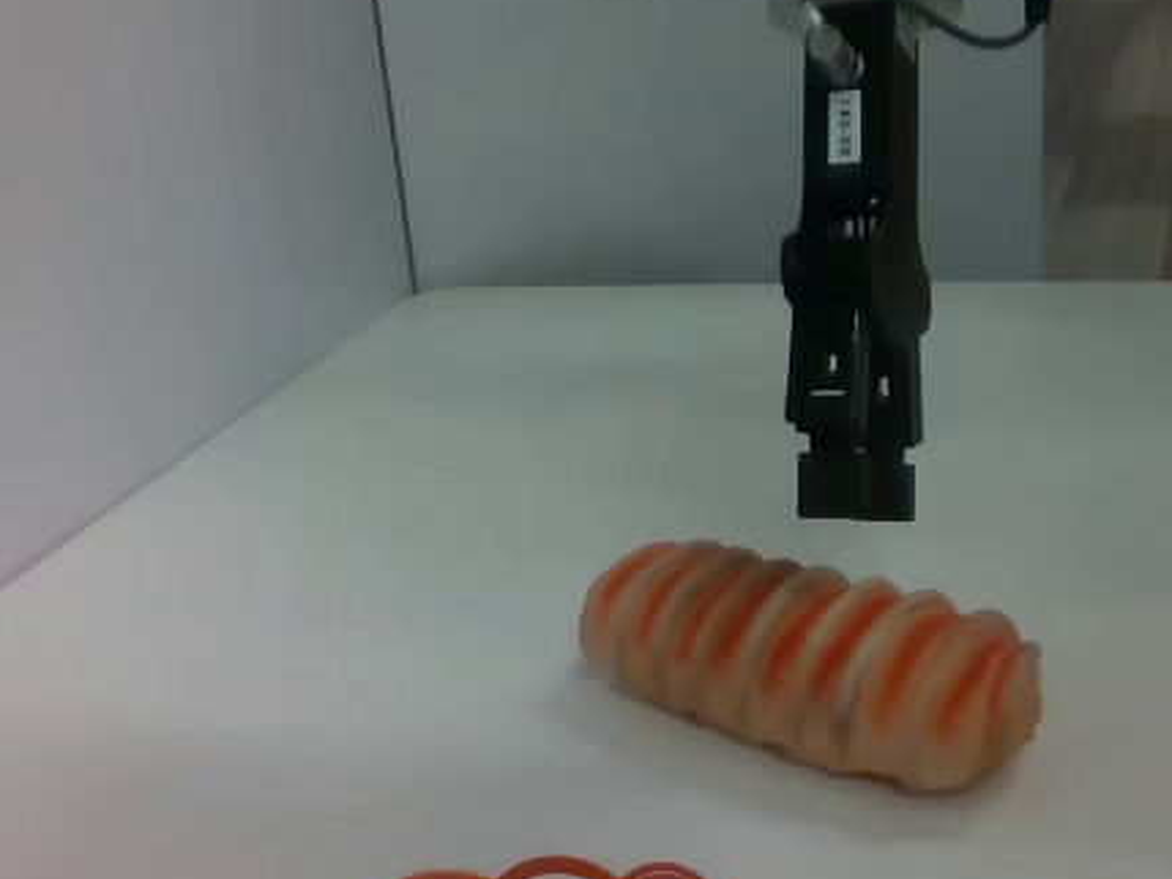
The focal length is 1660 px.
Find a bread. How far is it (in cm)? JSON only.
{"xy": [867, 675], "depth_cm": 44.3}
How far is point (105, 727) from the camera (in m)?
0.53
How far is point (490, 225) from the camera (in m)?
0.96
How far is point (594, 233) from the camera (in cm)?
94.7
